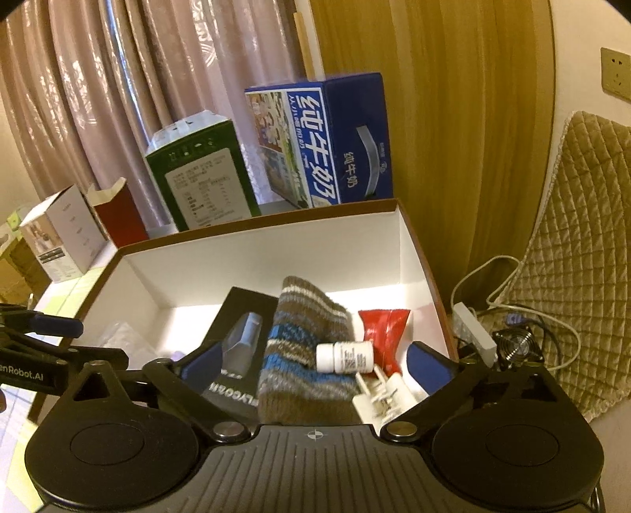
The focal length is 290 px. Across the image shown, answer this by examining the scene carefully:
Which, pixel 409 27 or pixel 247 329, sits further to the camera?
pixel 409 27

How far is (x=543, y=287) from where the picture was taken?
509mm

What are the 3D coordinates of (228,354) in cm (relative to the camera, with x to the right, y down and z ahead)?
(-7.5, 7.2, 24.7)

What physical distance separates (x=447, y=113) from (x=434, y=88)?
0.053m

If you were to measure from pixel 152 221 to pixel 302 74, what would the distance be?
1.086 m

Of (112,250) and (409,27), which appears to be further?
(112,250)

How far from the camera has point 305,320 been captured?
0.849 ft

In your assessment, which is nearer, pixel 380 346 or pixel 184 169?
pixel 380 346

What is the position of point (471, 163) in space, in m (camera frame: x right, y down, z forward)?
(0.320, -0.224, 0.513)

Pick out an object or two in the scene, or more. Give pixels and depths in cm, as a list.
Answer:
- white box [252, 253]: 31.5 cm
- small white bottle [345, 357]: 23.5 cm
- black carton [237, 336]: 26.1 cm
- striped knit sock [300, 347]: 23.9 cm
- red tube [385, 332]: 26.2 cm

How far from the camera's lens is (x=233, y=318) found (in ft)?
0.903

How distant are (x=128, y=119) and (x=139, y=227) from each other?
1009mm

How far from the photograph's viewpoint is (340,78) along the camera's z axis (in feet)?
0.922

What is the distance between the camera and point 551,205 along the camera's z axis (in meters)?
0.450

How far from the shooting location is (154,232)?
580 mm

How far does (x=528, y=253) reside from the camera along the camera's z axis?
55.0 centimetres

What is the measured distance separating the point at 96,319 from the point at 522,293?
813 mm

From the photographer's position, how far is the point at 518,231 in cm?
62.7
